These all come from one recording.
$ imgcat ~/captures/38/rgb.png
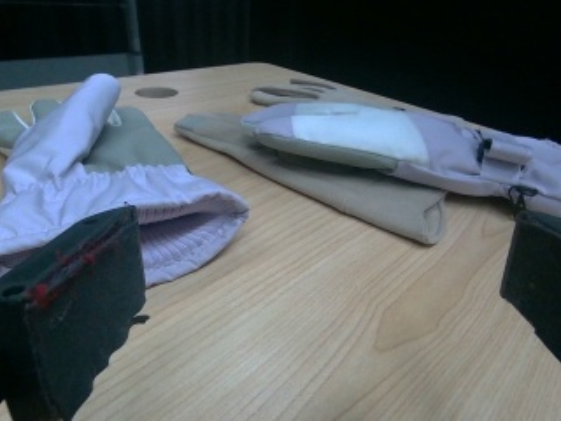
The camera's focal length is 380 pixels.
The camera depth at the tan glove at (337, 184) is 11 inches.
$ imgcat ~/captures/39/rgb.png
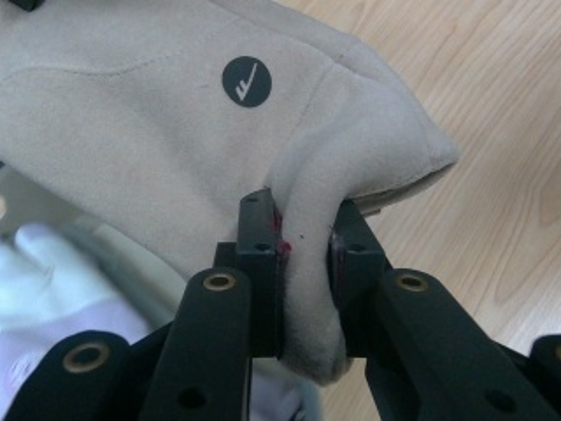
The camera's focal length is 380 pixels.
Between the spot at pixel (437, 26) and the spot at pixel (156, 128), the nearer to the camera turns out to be the spot at pixel (156, 128).
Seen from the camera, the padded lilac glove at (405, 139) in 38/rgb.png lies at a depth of 10 inches.
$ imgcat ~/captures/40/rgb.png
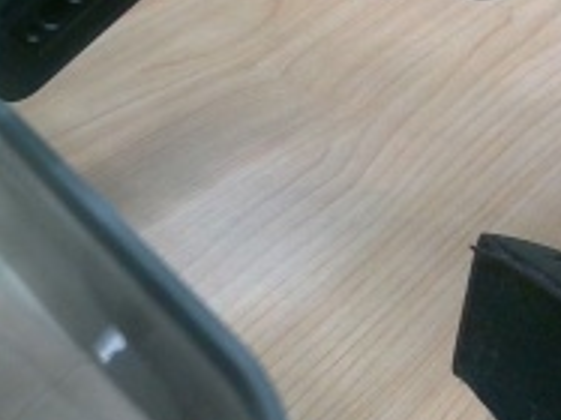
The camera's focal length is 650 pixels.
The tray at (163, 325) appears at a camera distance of 6 inches.
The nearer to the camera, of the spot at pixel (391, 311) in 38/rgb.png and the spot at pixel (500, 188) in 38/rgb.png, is the spot at pixel (391, 311) in 38/rgb.png.
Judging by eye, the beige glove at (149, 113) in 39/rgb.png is 5 inches from the camera.
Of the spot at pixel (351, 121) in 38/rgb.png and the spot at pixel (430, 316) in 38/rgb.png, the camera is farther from the spot at pixel (351, 121) in 38/rgb.png.
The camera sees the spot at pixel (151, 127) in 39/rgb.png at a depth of 5 inches.
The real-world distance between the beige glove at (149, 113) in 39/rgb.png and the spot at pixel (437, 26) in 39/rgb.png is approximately 12 inches.
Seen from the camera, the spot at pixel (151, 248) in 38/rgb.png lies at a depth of 7 inches.
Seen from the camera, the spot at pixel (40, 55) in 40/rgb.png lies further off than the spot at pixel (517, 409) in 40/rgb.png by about 1 inch.
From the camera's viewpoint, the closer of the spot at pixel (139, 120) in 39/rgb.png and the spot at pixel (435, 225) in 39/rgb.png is the spot at pixel (139, 120) in 39/rgb.png.
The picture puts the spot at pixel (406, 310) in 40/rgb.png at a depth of 11 inches.
